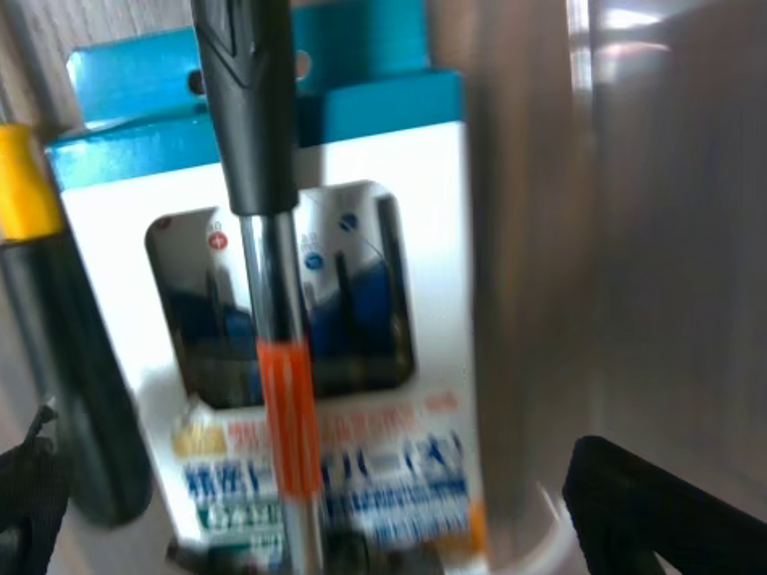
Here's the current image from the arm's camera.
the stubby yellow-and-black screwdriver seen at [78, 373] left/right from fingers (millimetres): left: 54
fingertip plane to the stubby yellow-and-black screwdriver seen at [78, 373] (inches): 1
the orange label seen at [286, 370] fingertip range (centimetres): 2
